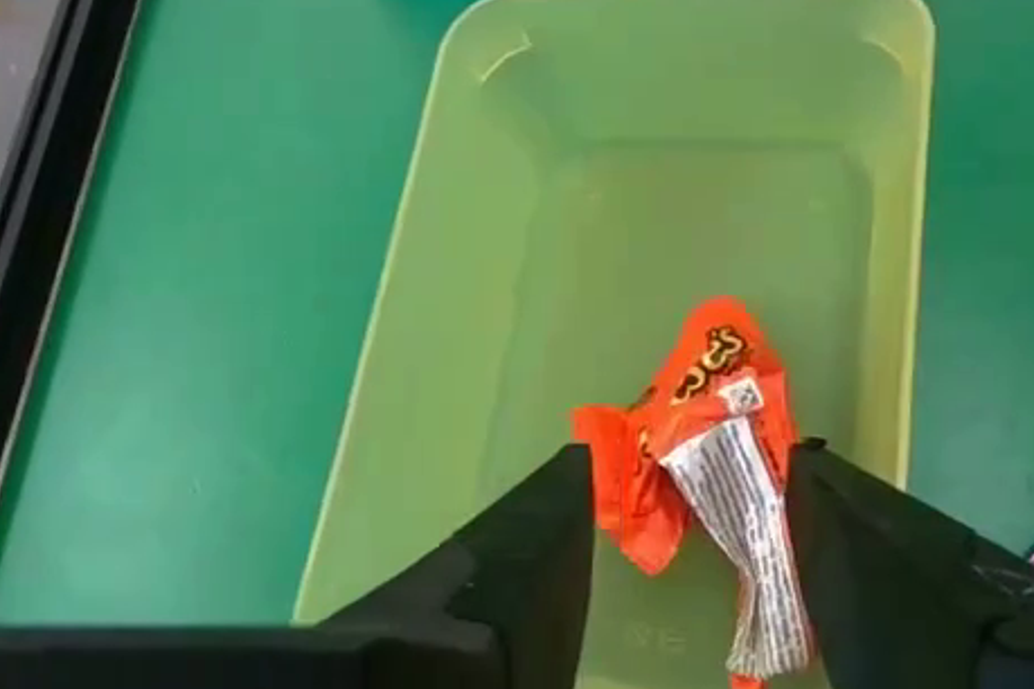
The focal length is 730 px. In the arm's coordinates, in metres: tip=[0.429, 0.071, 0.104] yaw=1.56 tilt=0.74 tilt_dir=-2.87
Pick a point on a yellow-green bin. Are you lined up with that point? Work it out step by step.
Yellow-green bin: pixel (417, 320)
Going straight down, the gripper lands at: (744, 527)
Error right in the image ~ -0.080 m
Error up in the image ~ 0.053 m
Image right, in the arm's axes = (cos(yaw), sin(yaw)) = (cos(1.56), sin(1.56)) = (0.011, 1.000)
Image up, in the arm's axes = (-sin(yaw), cos(yaw)) = (-1.000, 0.011)
Move = error right * image right + error up * image up = -0.080 * (0.011, 1.000) + 0.053 * (-1.000, 0.011) = (-0.054, -0.079) m
New position = tip + move = (0.429, 0.071) + (-0.054, -0.079) = (0.375, -0.008) m
Length of the move = sqrt((-0.054)**2 + (-0.079)**2) = 0.096 m
Lined up (within 0.02 m)? 0.096 >= 0.02, so no
